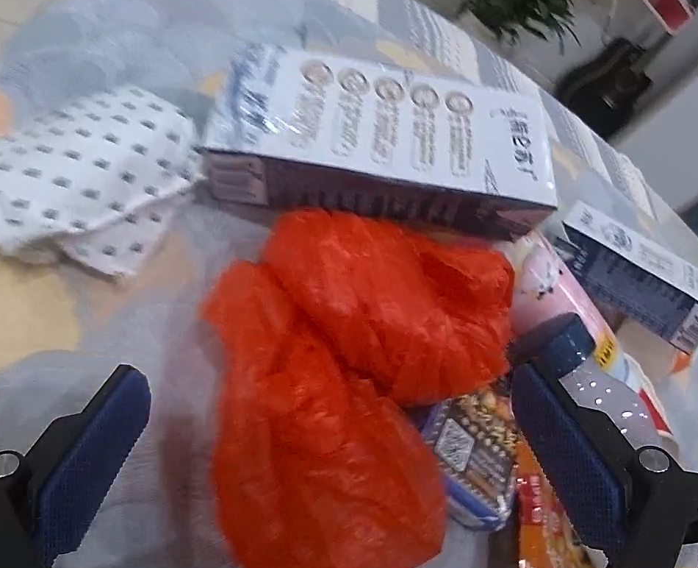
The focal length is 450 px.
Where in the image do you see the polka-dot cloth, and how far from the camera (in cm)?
(80, 177), 12.5 cm

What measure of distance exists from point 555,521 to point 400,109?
0.188 m

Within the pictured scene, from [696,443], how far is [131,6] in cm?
58.7

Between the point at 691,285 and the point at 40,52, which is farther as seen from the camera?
the point at 691,285

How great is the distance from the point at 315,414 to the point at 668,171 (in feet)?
7.128

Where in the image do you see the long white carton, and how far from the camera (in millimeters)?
(384, 137), 154 millimeters

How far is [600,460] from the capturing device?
7.1cm

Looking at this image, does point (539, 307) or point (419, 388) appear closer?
point (419, 388)

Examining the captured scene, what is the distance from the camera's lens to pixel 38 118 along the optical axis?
14.0 cm

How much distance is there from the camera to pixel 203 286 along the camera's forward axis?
15.5 centimetres

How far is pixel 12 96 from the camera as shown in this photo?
5.37 inches

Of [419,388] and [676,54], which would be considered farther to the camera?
[676,54]

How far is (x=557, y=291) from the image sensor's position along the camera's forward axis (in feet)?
0.652

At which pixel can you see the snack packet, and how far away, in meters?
(469,450), 0.162 meters

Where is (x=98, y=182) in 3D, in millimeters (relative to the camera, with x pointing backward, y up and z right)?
(-129, 32, -82)

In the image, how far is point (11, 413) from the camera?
0.101 m

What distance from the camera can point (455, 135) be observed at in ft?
0.520

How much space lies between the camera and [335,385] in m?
0.123

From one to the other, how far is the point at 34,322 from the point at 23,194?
4.0cm

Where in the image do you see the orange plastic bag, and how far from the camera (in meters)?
[333,394], 0.120 meters

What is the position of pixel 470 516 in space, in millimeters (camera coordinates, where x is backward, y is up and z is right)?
(-156, -91, 47)
